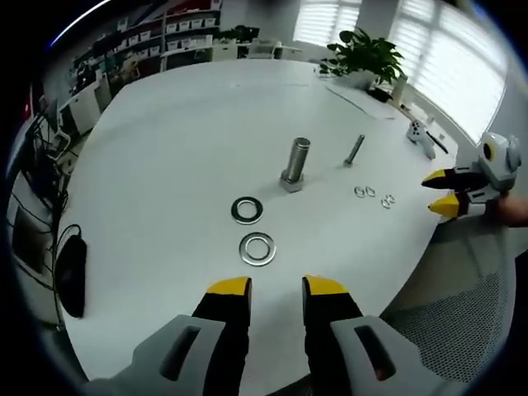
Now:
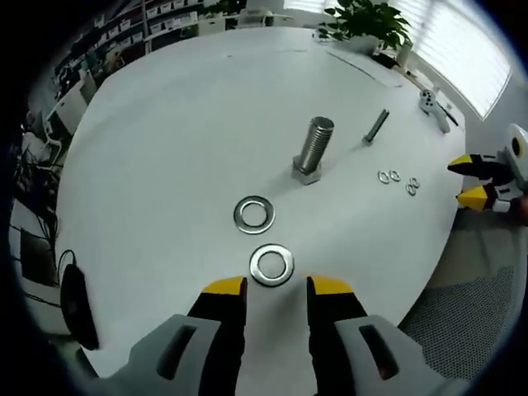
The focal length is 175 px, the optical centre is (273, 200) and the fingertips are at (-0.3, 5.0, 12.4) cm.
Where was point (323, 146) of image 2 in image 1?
[303, 160]
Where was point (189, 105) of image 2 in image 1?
[199, 123]
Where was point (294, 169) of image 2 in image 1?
[281, 179]
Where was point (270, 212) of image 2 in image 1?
[260, 210]
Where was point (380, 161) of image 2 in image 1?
[358, 179]
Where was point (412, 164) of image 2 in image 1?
[390, 184]
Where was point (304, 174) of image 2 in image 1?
[289, 183]
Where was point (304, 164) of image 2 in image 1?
[290, 175]
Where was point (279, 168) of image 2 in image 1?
[270, 179]
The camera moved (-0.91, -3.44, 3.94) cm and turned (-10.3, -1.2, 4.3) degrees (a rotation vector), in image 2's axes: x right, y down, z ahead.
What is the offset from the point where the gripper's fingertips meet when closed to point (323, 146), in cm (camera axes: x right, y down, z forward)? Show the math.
Same point in image 1: (303, 160)
Lens distortion: small
Corrected for the turn = (303, 160) rotated by (10.3, 1.2, -4.3) degrees = (304, 122)
Parallax in y = 122 - 146 = -24 px
Pixels from centre = 122 - 200 = -78 px
Depth = (focal length · move down - pixels from centre · move ahead) / parallax = (175 · (-3.44) - (-78) · 3.94) / (-24) = (-602 - (-307.32)) / (-24) = -294.68 / (-24) = 12.3 cm
Right of the camera ≈ 3.8 cm
Down from the camera ≈ -4.0 cm
From the fingertips = (right, down, depth) - fingertips = (3.8, -4.0, 12.3) - (-0.3, 5.0, 12.4) = (4.1, -9.0, -0.1) cm
Between the fingers? no
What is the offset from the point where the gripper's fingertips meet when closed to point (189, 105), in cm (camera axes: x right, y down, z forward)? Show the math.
Same point in image 1: (199, 123)
Lens distortion: too large to triangulate
Depth ≈ 22.0 cm
Right of the camera ≈ -13.1 cm
Down from the camera ≈ -14.8 cm
From the fingertips = (right, down, depth) - fingertips = (-13.1, -14.8, 22.0) - (-0.3, 5.0, 12.4) = (-12.8, -19.8, 9.6) cm
Between the fingers? no
